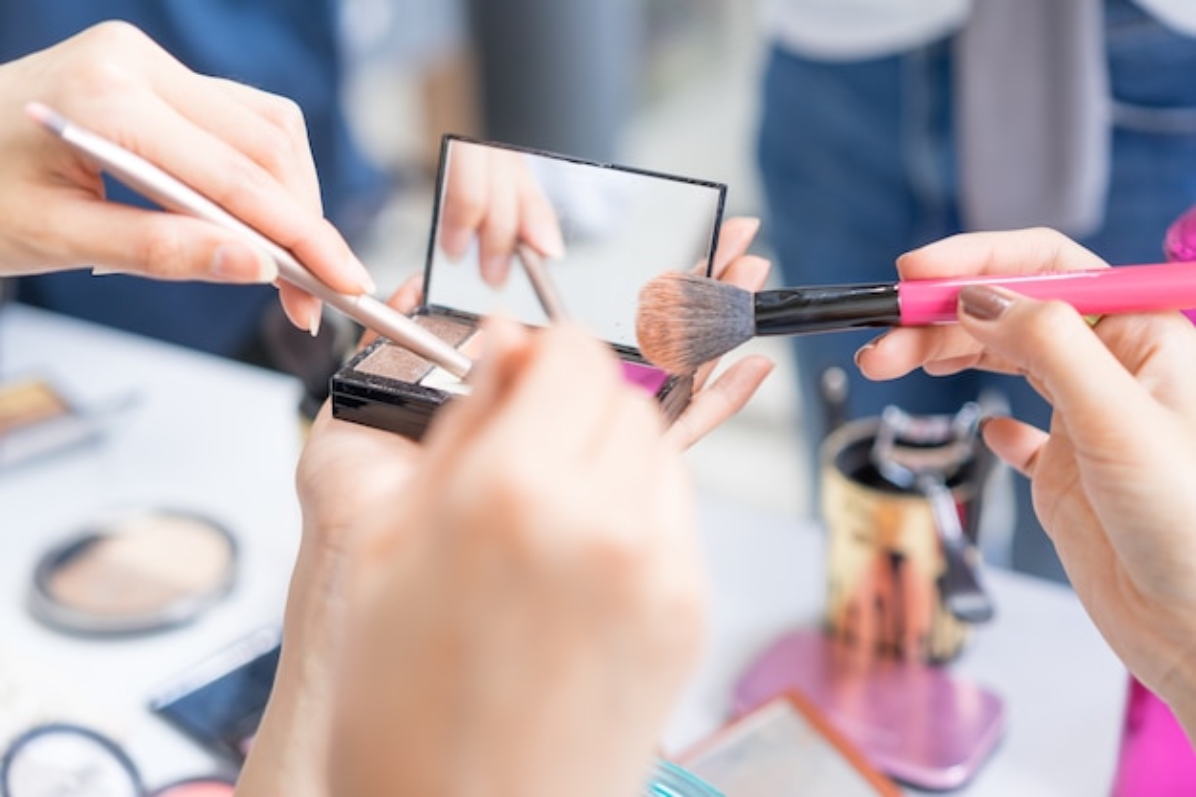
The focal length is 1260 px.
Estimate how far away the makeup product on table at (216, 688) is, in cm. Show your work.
Edge pixels: (278, 625), (198, 742)
True size: about 6.2 cm
Size in the image = sqrt((278 - 198)^2 + (742 - 625)^2) = 142 px
Depth = focal length * true size / size in the image = 1260 * 6.2 / 142 = 55.0 cm
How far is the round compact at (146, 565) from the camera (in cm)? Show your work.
Edge pixels: (29, 596), (236, 554)
True size: about 10.7 cm
Size in the image = sqrt((236 - 29)^2 + (596 - 554)^2) = 211 px
Depth = focal length * true size / size in the image = 1260 * 10.7 / 211 = 63.9 cm
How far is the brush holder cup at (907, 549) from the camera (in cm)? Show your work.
Edge pixels: (904, 411), (904, 659)
True size: about 11.1 cm
Size in the image = 659 - 411 = 248 px
Depth = focal length * true size / size in the image = 1260 * 11.1 / 248 = 56.4 cm
